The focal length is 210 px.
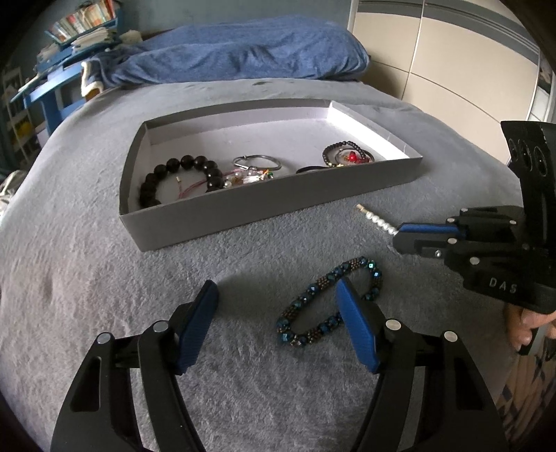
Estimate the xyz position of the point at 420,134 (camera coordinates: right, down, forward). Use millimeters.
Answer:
(335, -223, 385)

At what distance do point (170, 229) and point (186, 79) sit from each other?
901 millimetres

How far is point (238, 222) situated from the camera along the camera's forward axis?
5.73 inches

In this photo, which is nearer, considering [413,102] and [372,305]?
[372,305]

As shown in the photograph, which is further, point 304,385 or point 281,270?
point 281,270

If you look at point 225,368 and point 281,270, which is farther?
point 281,270

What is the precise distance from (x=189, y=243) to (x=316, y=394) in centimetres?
12.0

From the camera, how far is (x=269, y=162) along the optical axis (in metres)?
0.212

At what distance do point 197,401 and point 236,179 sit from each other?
161mm

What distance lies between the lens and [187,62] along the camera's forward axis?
64.6 centimetres

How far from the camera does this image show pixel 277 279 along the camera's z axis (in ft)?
0.411

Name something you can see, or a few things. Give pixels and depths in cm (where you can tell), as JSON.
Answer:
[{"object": "blue duvet", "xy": [236, 56], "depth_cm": 69.3}, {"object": "silver bangle", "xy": [257, 162]}, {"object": "blue-and-brown beaded bracelet", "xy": [327, 306]}, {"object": "grey tray", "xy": [264, 209], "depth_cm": 14.8}, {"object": "pearl hair pin", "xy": [377, 219], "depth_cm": 16.4}, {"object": "black bead bracelet", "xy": [181, 170]}]

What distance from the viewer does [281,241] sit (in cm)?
14.5

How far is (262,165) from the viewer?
0.207m

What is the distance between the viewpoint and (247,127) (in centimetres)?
27.1

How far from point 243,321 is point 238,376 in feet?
0.100

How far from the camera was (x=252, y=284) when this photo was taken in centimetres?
12.2

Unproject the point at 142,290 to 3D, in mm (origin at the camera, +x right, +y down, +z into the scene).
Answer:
(-83, 37, 110)
